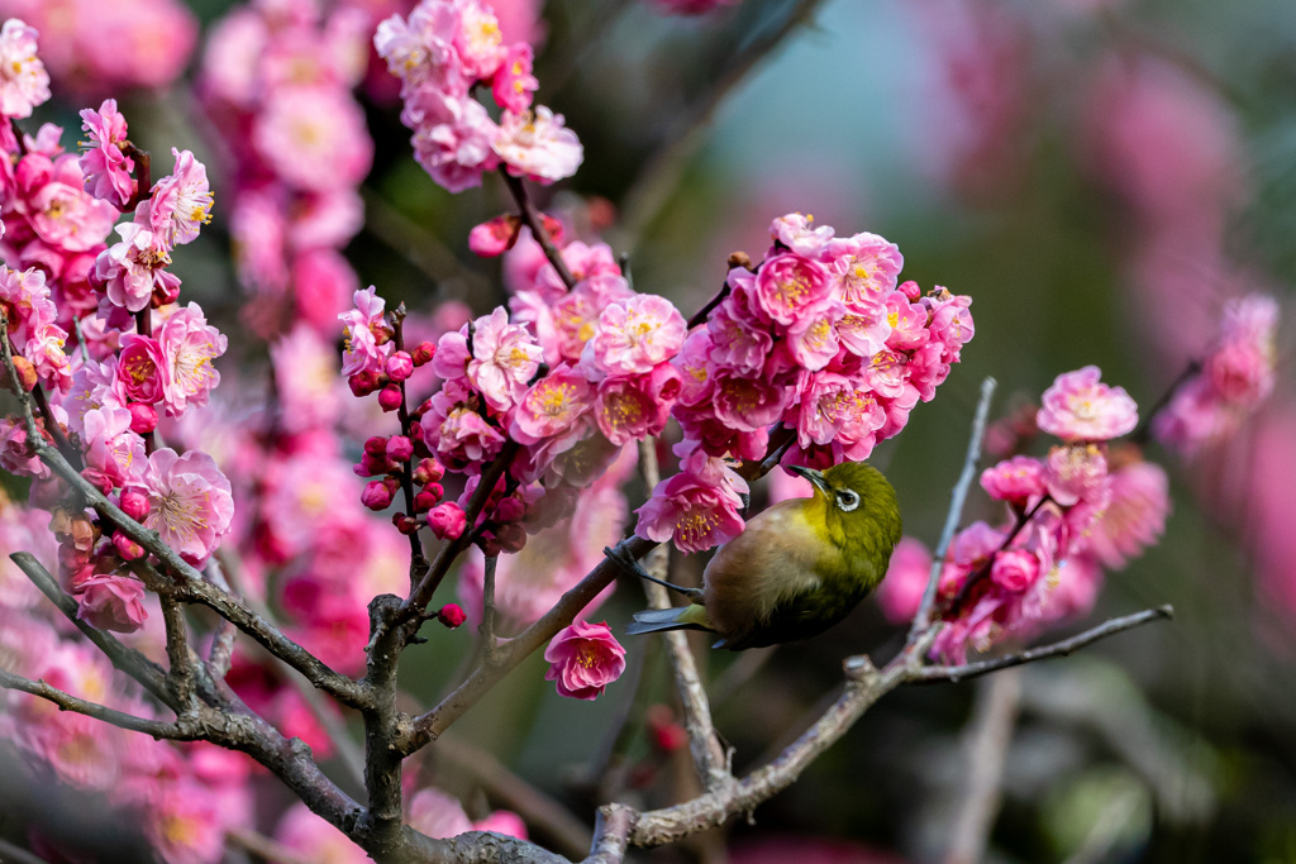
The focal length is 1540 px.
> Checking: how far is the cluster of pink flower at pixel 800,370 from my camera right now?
41.2 cm
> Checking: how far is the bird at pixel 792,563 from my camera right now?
51.5 cm
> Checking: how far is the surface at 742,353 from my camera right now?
40.8 cm
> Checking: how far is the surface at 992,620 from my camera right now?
56.4 cm
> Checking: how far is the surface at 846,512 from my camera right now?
52.1 cm
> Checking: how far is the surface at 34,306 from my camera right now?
42.5 cm
